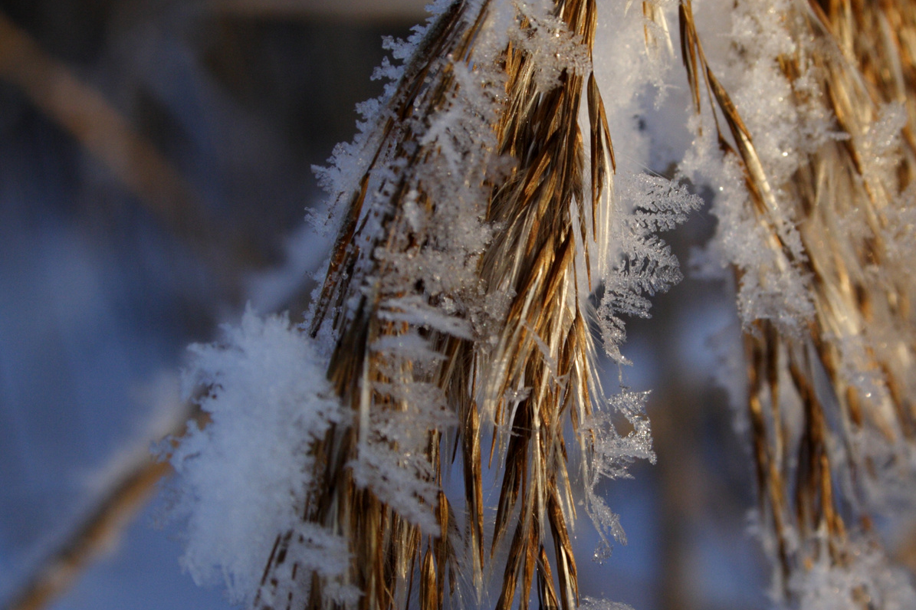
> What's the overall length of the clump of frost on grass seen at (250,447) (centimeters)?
2.5 centimeters.
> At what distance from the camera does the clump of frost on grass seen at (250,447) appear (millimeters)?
70 millimeters.
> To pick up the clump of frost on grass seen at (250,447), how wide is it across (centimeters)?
1.1 centimeters.
